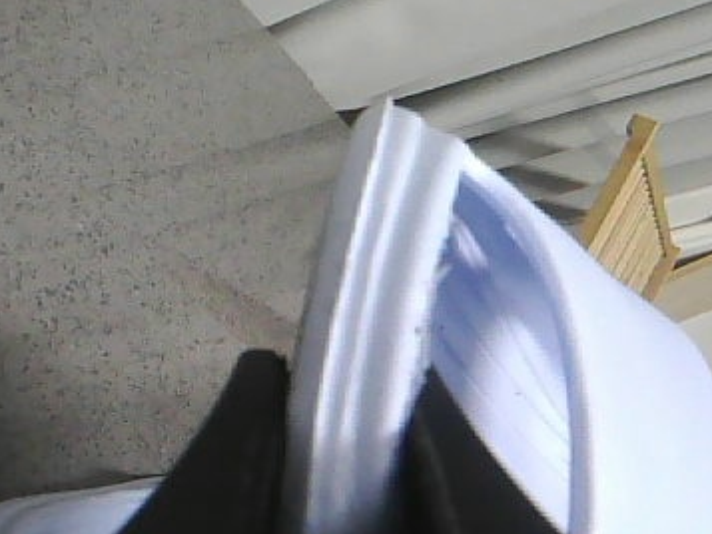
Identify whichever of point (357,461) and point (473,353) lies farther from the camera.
point (473,353)
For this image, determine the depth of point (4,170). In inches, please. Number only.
15.4
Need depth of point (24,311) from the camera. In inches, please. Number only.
15.2
